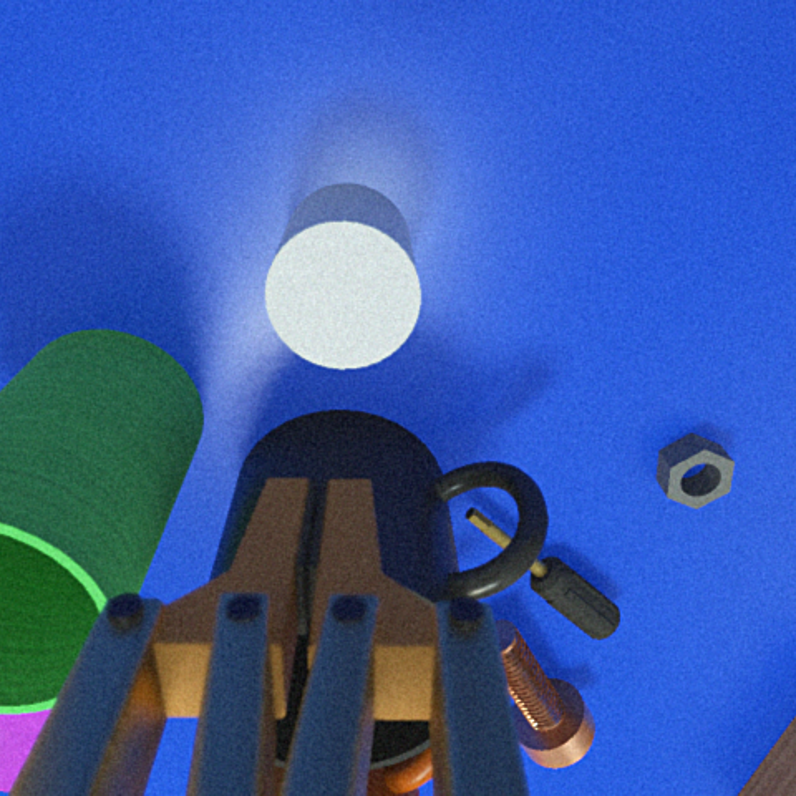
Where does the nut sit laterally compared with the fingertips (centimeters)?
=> right: 14.5 cm
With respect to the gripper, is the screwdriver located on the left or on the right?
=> right
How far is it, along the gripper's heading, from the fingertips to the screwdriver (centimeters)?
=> around 13.2 cm
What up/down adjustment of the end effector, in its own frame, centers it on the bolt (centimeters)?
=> down: 20.7 cm
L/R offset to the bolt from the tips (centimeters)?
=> right: 8.7 cm
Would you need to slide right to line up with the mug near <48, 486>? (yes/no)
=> no
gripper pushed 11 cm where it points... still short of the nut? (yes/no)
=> yes
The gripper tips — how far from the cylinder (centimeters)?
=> around 9.5 cm
